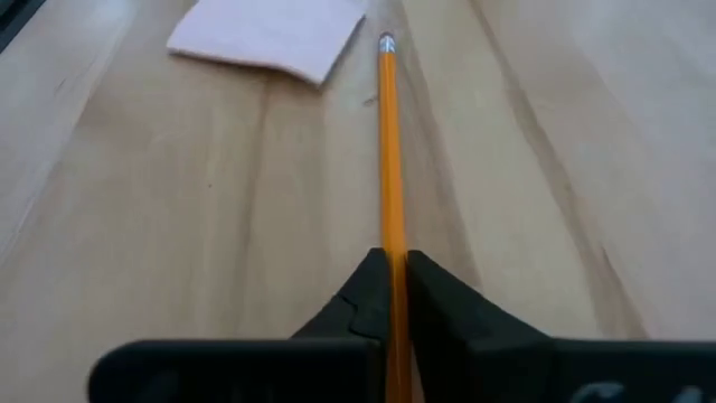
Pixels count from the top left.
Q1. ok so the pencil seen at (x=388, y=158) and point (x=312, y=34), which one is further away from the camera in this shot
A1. point (x=312, y=34)

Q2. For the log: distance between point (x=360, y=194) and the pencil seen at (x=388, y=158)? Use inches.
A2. 0.6

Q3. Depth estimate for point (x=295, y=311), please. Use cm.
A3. 10.2

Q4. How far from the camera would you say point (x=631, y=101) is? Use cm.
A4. 12.6

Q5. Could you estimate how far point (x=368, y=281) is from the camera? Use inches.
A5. 3.2

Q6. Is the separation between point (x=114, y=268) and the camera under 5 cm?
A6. no

